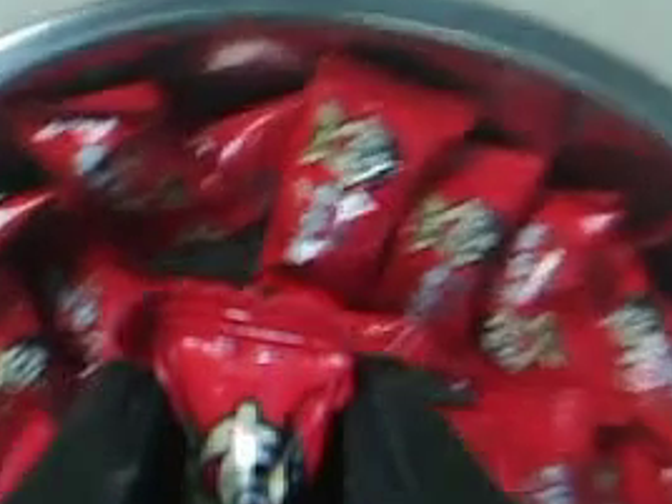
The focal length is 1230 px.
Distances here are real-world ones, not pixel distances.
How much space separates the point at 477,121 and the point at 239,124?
43 mm

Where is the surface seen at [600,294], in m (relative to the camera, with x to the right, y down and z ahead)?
(0.047, 0.007, 0.225)

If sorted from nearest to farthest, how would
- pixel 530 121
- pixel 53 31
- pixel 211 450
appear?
pixel 211 450 → pixel 53 31 → pixel 530 121

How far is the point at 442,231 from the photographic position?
21.9cm

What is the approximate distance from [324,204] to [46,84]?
0.05m

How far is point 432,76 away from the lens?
21.3 cm

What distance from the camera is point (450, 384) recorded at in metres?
0.23

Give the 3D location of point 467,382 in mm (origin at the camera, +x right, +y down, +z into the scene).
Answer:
(24, 23, 232)

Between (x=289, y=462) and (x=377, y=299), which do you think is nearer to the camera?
(x=289, y=462)

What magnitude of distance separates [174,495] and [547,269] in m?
0.13

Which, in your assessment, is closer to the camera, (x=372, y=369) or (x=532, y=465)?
(x=372, y=369)

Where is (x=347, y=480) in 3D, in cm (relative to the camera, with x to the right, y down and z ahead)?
(0.1, 1.9, 10.8)

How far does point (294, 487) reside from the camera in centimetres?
10.4

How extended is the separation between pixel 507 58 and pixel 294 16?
0.118 ft

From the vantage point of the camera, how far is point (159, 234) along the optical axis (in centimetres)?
22.3

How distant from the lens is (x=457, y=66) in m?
0.21

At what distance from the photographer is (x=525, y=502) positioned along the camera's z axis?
8.26 inches

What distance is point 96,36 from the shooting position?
0.20 m

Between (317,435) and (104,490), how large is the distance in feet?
0.07

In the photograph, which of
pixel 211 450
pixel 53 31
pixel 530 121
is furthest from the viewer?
pixel 530 121

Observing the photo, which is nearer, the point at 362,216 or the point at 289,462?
the point at 289,462

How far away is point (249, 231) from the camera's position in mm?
227

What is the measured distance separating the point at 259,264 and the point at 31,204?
0.145ft
